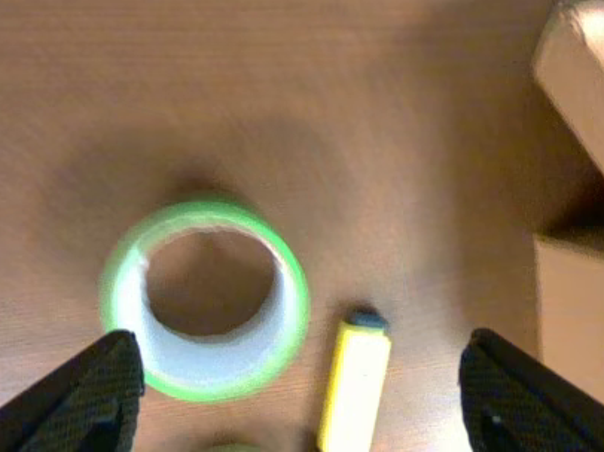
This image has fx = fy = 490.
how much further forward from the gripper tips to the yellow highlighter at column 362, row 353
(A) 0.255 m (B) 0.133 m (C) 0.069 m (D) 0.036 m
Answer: (B)
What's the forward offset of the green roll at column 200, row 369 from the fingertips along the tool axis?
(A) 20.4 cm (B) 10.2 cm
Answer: (B)
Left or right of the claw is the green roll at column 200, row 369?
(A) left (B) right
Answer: (A)
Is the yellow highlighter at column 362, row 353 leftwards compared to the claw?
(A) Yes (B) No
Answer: (B)
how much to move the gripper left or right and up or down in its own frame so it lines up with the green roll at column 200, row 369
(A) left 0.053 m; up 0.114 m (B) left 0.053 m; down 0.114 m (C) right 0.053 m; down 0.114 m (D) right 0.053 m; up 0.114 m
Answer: (B)
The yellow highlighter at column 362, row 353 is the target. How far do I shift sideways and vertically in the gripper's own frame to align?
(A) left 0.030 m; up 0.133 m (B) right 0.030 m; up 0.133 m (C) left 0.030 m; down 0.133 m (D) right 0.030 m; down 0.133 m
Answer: (D)
